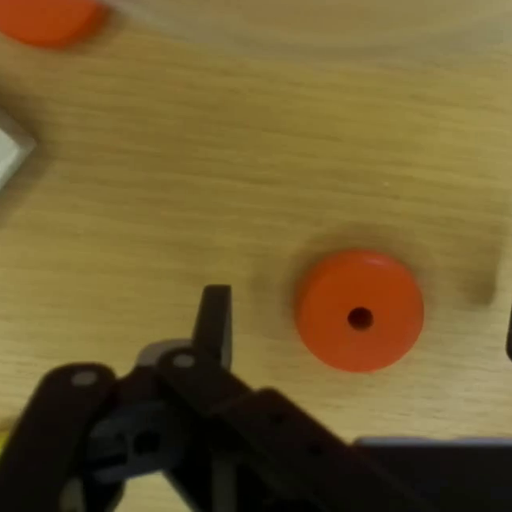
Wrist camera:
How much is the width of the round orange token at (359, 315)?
0.037 m

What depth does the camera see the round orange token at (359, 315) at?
0.175 m

